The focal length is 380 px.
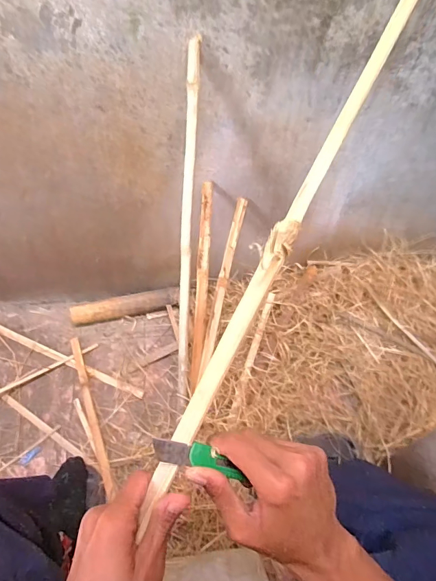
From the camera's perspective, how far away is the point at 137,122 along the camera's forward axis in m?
0.76

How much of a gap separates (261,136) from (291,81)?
131 millimetres

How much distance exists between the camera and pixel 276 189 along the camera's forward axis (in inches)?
38.09

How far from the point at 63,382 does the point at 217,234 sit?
1.949ft

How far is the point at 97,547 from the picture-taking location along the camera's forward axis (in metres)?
0.28

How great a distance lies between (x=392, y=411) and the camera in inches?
38.91

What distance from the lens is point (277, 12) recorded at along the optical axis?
671 millimetres

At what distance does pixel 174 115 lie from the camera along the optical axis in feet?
2.62

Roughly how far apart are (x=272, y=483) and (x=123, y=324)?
0.92m

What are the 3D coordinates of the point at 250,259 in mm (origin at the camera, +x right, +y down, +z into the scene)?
(84, -85, 1137)

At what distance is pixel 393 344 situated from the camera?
3.527 ft

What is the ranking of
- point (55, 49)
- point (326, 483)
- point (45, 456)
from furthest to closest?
point (45, 456)
point (55, 49)
point (326, 483)

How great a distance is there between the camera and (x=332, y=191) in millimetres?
958

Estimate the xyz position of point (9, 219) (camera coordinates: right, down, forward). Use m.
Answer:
(-0.528, -0.175, 0.930)

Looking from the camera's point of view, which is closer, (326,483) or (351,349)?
(326,483)

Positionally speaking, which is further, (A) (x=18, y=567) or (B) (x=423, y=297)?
(B) (x=423, y=297)

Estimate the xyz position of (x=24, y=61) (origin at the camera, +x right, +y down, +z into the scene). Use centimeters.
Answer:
(-33.9, -39.3, 65.4)

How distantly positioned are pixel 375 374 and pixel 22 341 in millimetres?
1001

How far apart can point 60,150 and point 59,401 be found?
643 mm

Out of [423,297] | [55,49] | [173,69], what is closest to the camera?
[55,49]

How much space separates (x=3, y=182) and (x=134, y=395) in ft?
2.05

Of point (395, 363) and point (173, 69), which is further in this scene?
point (395, 363)

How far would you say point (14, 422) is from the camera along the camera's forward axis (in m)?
0.97
